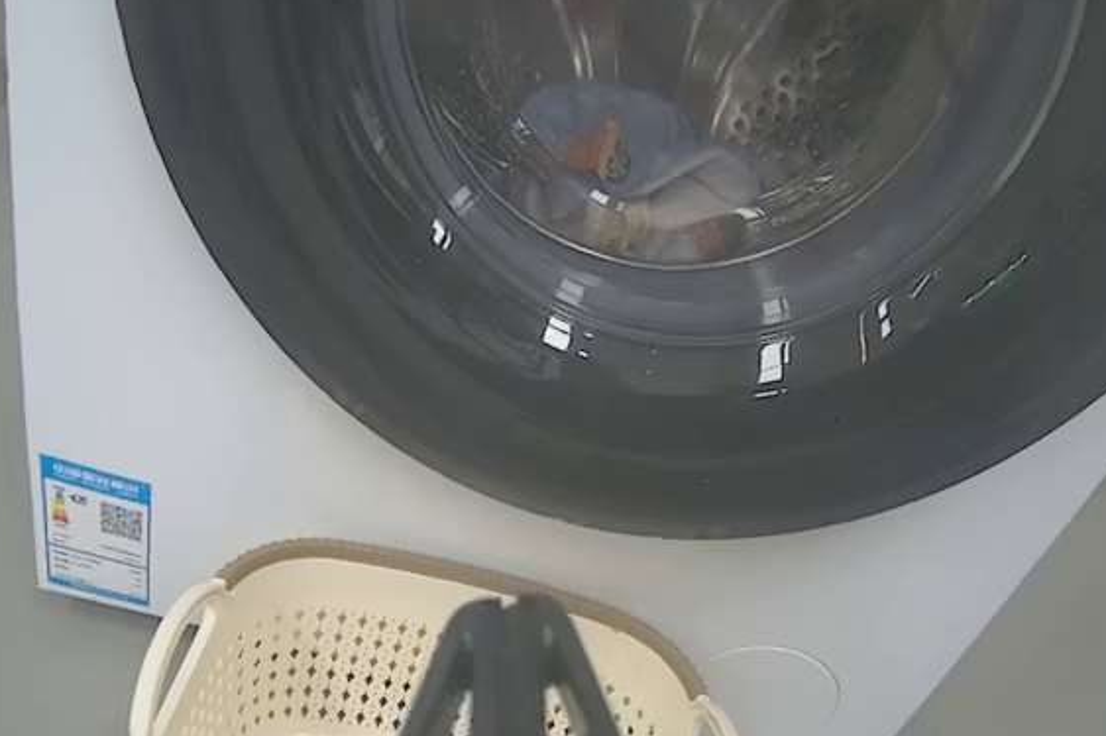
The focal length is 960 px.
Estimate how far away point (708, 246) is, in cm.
51.9
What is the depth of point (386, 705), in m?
0.603
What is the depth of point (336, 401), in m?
0.468
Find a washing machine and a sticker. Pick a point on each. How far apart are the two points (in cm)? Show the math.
Washing machine: pixel (670, 163), depth ≈ 51.4 cm
Sticker: pixel (95, 501), depth ≈ 55.8 cm
Difference in the image plane ≈ 37.8 cm
Depth difference = 55.8 − 51.4 = 4.4 cm
Straight-line distance = √(difference in the image plane² + depth difference²) = √(37.8² + 4.4²) = 38.1 cm
